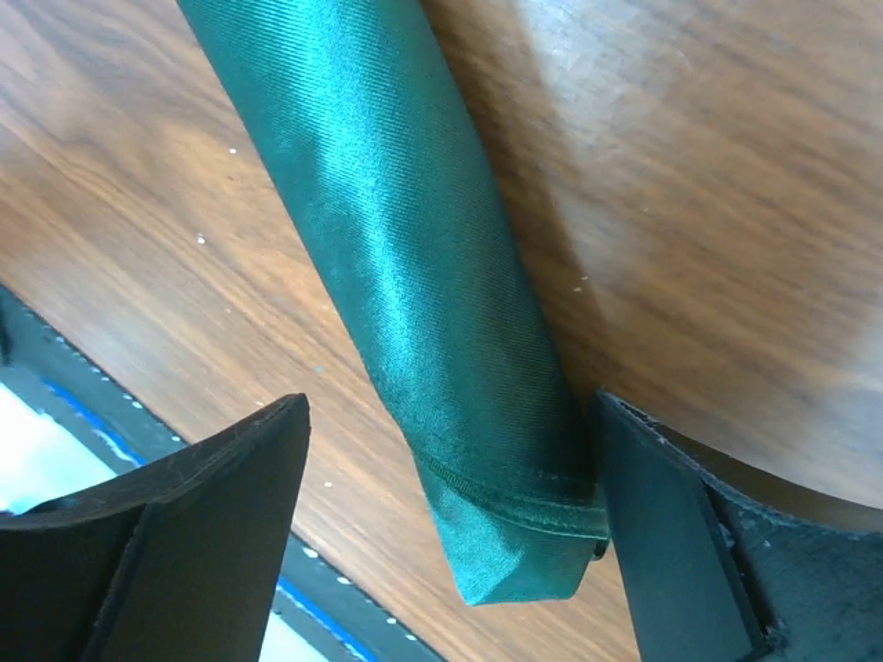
Distance between end-effector fingertips and the green cloth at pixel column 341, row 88?
Answer: 3.3 inches.
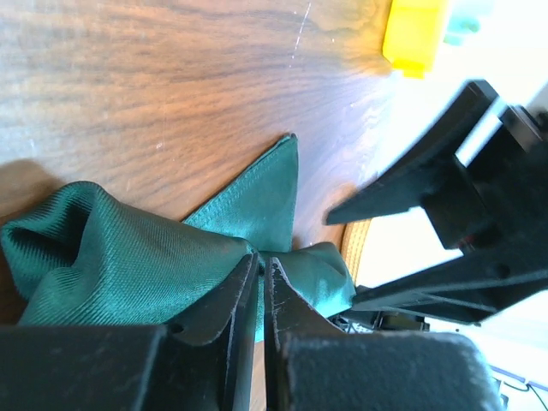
Distance between end-effector fingertips and the green cloth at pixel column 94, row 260?
Answer: 3.1 inches.
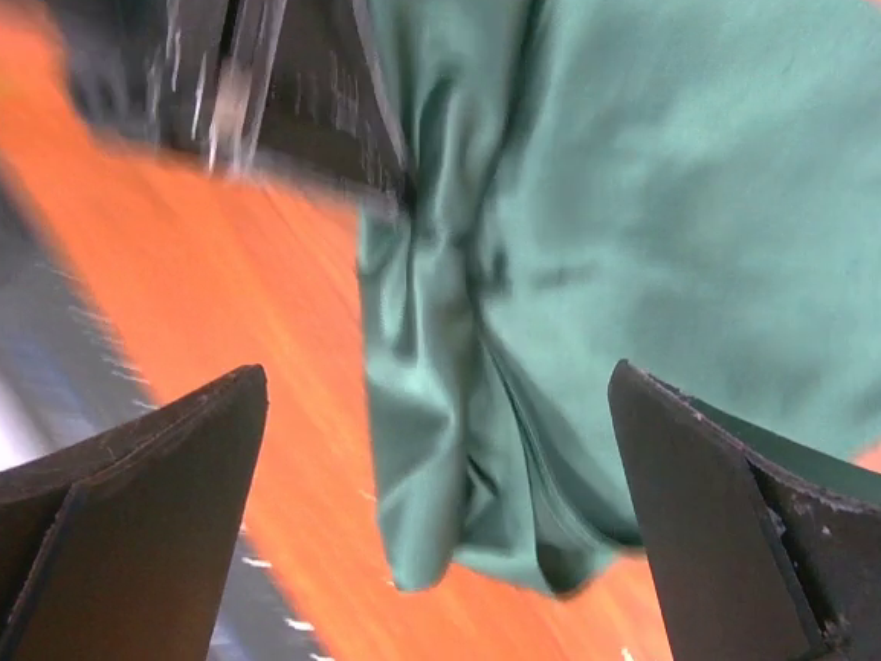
Distance between end-effector fingertips and the green cloth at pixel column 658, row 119?
Answer: 4.2 inches.
